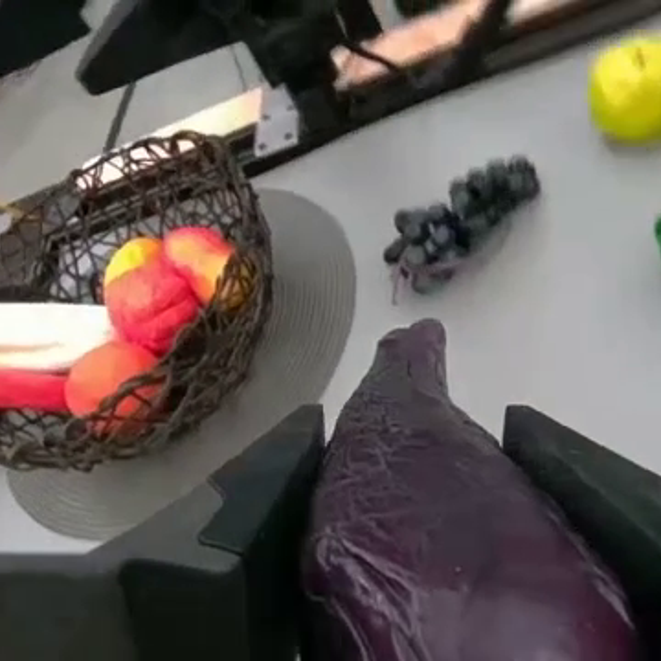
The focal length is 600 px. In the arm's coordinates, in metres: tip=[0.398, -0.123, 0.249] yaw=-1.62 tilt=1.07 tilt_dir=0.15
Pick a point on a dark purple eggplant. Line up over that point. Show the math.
Dark purple eggplant: pixel (448, 505)
Spot straight below the gripper: below the picture
Error right in the picture ≈ 0.010 m
Error up in the picture ≈ -0.025 m, after correcting for the viewing angle (in raw pixels, the point is above the landing spot)
Picture right, in the arm's axes = (cos(yaw), sin(yaw)) = (cos(-1.62), sin(-1.62)) = (-0.049, -0.999)
Picture up, in the arm's axes = (-sin(yaw), cos(yaw)) = (0.999, -0.049)
Move = error right × picture right + error up × picture up = 0.010 × (-0.049, -0.999) + (-0.025) × (0.999, -0.049) = (-0.025, -0.009) m
Goal = tip + move = (0.398, -0.123) + (-0.025, -0.009) = (0.373, -0.132) m
Length of the move = √((-0.025)² + (-0.009)²) = 0.027 m
Lined up to begin with (within 0.02 m)? 0.027 ≥ 0.02, so no
